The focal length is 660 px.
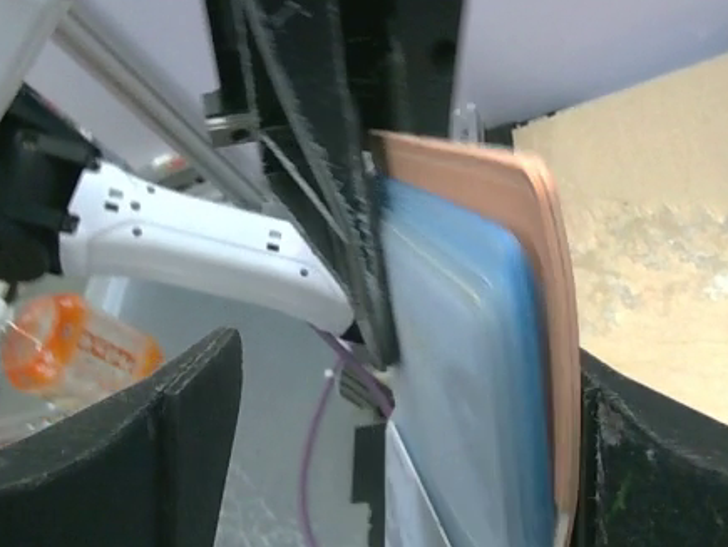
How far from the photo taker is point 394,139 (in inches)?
6.35

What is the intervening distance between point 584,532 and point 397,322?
0.08 m

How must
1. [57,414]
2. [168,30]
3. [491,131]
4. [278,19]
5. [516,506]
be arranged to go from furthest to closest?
[57,414] > [491,131] > [168,30] > [278,19] > [516,506]

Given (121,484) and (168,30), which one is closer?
(121,484)

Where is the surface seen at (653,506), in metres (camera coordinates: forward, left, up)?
(0.075, -0.034, -0.027)

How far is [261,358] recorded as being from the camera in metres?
0.69

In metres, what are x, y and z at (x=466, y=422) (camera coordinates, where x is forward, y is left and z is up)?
(0.121, -0.019, -0.028)

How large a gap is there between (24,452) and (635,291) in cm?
50.6

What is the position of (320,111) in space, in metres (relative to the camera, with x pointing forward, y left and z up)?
(0.159, 0.010, 0.039)

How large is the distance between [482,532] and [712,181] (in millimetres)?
501

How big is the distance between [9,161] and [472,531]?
352mm

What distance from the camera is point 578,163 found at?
61.1 cm

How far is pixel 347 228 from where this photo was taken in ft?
0.57

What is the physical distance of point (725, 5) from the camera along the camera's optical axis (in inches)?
22.61

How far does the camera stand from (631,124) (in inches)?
23.70

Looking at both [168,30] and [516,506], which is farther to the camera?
[168,30]

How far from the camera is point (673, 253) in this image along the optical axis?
0.51 m

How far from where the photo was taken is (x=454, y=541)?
0.457ft

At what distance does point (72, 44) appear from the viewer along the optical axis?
631mm

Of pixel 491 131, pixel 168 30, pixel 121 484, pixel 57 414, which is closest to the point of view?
pixel 121 484

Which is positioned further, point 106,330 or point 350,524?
point 106,330

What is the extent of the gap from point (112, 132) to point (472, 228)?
70.3 centimetres

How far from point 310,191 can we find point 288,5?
5.5 centimetres
